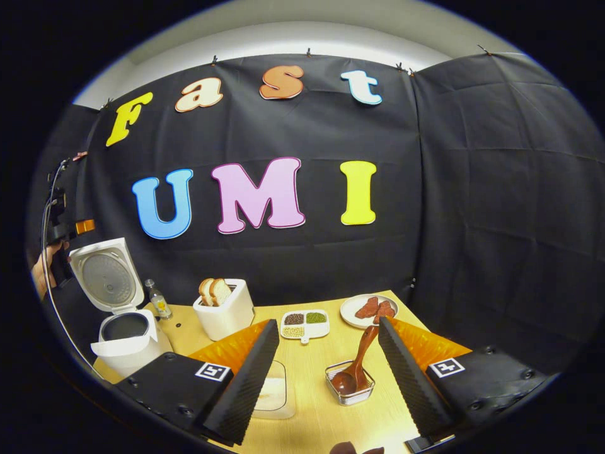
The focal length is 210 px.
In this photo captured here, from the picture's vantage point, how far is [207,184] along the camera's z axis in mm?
747

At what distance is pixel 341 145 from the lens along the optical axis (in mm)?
779

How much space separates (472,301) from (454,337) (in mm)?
254

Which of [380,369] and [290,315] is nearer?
[380,369]

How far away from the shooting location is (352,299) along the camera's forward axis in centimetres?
67.5

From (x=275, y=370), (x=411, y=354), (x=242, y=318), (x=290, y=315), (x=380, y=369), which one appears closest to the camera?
(x=411, y=354)

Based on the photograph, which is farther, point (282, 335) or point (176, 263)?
point (176, 263)

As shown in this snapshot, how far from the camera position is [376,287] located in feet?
2.965

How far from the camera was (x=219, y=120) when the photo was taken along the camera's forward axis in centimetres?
70.0

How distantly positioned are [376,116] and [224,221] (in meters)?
0.864

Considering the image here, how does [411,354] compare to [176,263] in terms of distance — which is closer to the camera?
[411,354]

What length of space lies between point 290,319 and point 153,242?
72.3 centimetres

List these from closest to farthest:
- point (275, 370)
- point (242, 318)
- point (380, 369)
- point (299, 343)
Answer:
point (380, 369)
point (275, 370)
point (299, 343)
point (242, 318)

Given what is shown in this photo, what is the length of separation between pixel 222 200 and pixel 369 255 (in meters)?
0.692

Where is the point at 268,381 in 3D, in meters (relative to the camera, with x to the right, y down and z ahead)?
(-0.097, 0.418, 0.345)

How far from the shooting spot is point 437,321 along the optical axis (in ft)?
2.444

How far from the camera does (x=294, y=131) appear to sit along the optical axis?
74.8cm

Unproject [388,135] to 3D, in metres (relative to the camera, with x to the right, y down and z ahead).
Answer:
(0.388, -0.490, 0.792)

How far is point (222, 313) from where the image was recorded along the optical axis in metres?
0.478

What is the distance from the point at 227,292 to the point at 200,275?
0.328 m

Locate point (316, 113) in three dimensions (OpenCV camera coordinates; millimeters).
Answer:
(46, -554, 742)

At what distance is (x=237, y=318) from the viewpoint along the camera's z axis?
528mm

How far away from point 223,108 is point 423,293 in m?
1.399
